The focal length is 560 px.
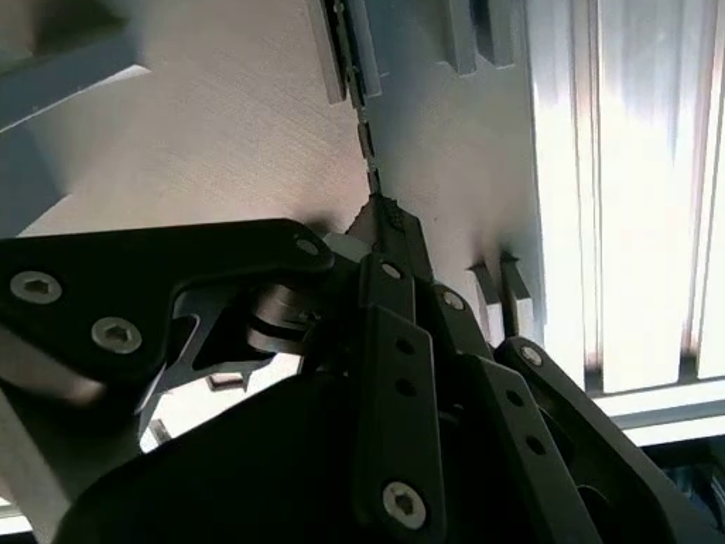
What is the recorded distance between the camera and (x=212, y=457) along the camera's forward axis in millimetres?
68

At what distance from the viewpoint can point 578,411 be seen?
4.32 inches

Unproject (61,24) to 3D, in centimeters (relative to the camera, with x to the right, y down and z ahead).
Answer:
(-9.1, -7.5, 16.4)

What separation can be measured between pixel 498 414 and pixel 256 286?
0.05 m

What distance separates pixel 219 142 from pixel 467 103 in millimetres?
81

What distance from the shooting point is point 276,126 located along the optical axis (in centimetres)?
18.0

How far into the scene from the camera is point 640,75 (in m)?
0.18

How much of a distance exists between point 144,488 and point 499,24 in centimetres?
13.4

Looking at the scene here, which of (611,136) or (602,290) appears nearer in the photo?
(611,136)

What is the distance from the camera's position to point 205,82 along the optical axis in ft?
0.57

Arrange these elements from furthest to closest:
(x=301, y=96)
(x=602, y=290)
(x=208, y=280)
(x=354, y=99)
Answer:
(x=602, y=290), (x=301, y=96), (x=354, y=99), (x=208, y=280)

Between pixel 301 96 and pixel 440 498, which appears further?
pixel 301 96

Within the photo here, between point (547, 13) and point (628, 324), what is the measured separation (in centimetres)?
12.6

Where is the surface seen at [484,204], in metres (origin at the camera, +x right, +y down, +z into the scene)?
(0.042, -0.024, 0.195)

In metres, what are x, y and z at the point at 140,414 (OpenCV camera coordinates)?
(-0.031, 0.020, 0.078)

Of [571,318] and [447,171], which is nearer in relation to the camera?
[447,171]

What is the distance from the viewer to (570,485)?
0.08 metres

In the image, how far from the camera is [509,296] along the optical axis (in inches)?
7.77

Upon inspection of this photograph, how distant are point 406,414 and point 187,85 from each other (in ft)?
0.45

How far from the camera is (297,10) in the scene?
0.535 ft

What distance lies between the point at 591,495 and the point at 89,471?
8.1cm

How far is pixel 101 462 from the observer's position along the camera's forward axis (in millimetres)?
70

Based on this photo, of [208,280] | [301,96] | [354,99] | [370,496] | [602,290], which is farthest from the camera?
[602,290]
